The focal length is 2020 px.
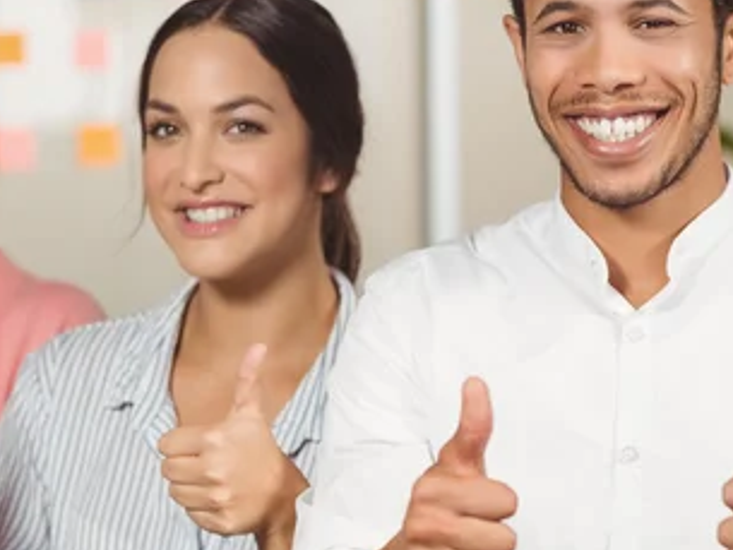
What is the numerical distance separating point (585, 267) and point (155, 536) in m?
0.59

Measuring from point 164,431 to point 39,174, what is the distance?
2.38 meters

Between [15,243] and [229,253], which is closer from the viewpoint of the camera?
[229,253]

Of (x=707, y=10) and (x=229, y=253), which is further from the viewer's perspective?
(x=229, y=253)

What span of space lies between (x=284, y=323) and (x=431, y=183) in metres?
2.54

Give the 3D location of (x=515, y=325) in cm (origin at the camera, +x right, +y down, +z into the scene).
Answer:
(14, 5, 191)

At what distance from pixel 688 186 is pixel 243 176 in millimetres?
545

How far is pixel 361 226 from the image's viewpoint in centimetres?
473

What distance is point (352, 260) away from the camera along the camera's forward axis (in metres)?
2.44

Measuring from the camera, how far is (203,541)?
219 cm

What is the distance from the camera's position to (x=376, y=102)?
4748 mm

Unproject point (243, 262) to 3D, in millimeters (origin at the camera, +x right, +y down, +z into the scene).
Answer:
(-135, -13, 2228)

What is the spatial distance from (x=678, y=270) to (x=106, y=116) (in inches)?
112

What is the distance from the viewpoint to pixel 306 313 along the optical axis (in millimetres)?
2298

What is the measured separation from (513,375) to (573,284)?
11 centimetres

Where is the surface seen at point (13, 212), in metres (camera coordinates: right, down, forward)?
(-0.79, -0.14, 4.49)

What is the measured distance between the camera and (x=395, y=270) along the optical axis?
1.95 m

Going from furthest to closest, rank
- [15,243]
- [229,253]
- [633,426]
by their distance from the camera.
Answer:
1. [15,243]
2. [229,253]
3. [633,426]

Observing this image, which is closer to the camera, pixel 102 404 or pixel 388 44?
pixel 102 404

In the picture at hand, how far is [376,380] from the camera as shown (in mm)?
1870

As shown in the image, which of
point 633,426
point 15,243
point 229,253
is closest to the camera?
point 633,426

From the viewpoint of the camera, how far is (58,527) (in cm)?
222

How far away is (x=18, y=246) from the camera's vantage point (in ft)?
14.6
